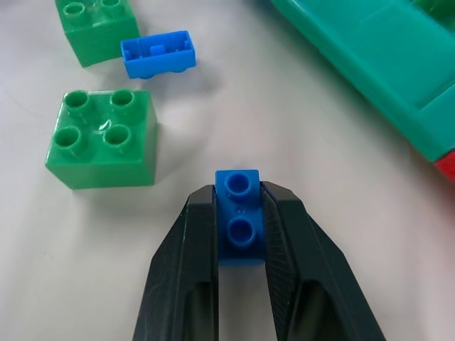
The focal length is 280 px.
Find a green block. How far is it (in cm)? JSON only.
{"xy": [103, 143], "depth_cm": 9.6}
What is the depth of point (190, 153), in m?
0.120
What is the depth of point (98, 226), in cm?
10.5
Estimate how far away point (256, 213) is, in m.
0.091
